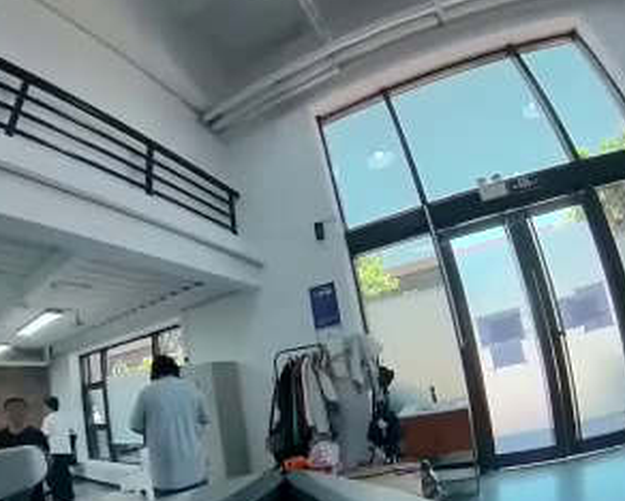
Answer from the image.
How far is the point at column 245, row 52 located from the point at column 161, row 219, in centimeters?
approx. 316 cm
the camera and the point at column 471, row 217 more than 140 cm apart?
yes
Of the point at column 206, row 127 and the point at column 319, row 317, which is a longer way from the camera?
the point at column 206, row 127
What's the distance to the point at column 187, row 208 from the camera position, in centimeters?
approx. 320 cm
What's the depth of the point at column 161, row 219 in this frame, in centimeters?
approx. 243 cm
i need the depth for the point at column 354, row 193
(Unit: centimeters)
approx. 371 cm
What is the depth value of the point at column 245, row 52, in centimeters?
approx. 431 cm
